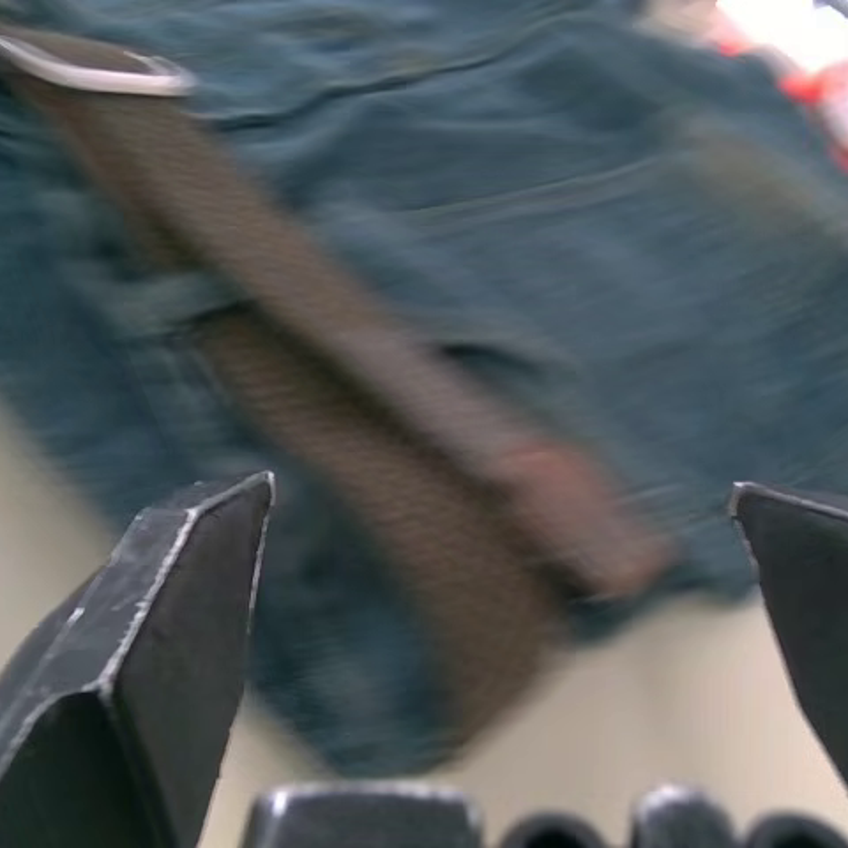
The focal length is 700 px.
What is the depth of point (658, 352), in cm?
23.3
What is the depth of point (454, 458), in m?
0.133
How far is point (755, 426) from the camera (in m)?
0.227
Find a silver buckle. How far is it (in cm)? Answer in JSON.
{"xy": [163, 78], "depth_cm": 18.3}
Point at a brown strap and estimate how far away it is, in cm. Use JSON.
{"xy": [189, 207], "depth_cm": 16.0}
